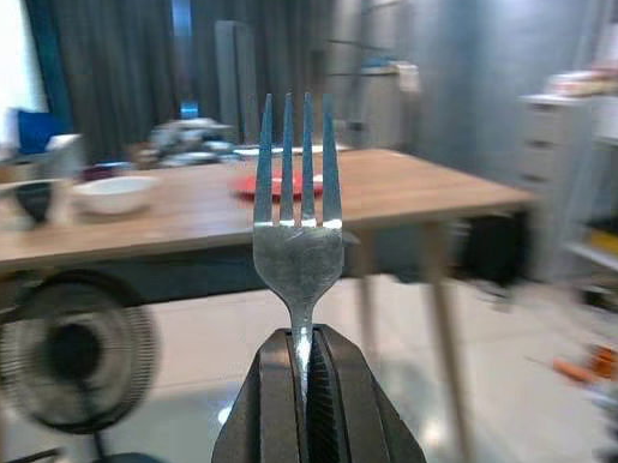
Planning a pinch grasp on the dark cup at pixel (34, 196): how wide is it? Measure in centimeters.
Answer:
About 5.1 centimeters.
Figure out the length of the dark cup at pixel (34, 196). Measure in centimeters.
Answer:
That's around 7.4 centimeters.
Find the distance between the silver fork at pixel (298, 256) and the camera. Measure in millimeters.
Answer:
It's 117 millimeters away.
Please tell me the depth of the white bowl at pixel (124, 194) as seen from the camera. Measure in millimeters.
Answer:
Its depth is about 901 millimeters.
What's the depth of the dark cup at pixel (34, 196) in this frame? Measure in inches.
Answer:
Around 34.2 inches.
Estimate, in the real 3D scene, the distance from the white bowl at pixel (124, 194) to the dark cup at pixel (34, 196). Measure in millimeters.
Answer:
About 158 millimeters apart.
